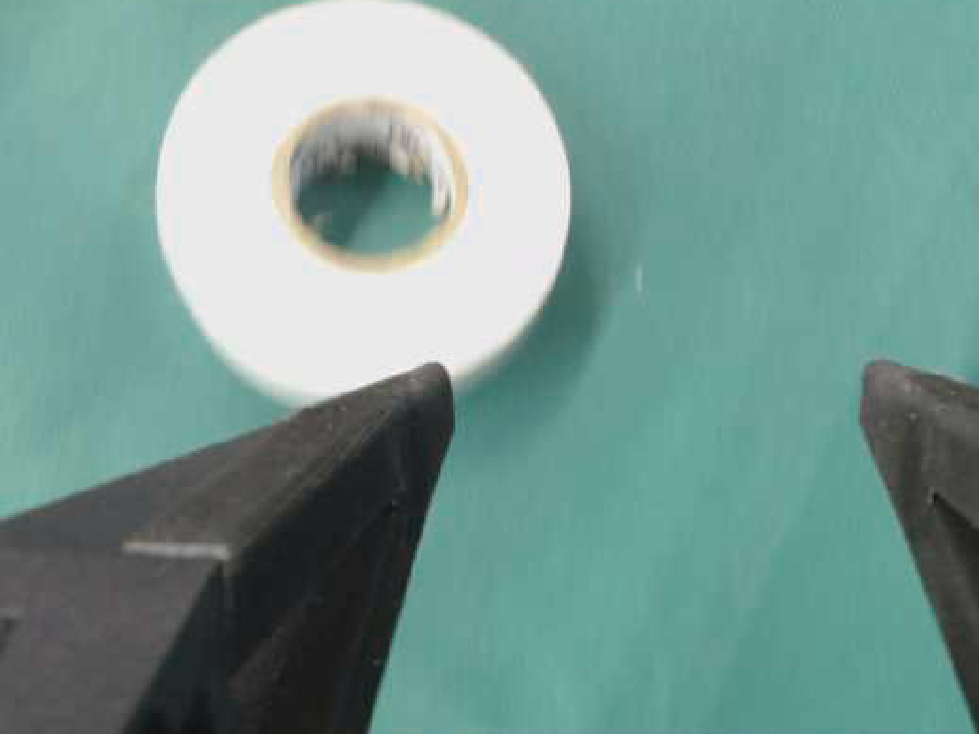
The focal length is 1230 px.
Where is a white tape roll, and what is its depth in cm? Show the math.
Position in the image: (391, 80)
Endpoints: (157, 218), (566, 173)
Span in pixels = √((566 - 157)² + (218 - 173)²) = 411 px
Actual span ≈ 7.6 cm
Distance = focal length × actual span / span in pixels = 1230 × 7.6 / 411 = 22.7 cm
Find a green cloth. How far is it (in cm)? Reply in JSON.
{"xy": [874, 119], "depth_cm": 27.3}
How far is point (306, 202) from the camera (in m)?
0.245
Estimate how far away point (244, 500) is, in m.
0.100
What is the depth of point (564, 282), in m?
0.251
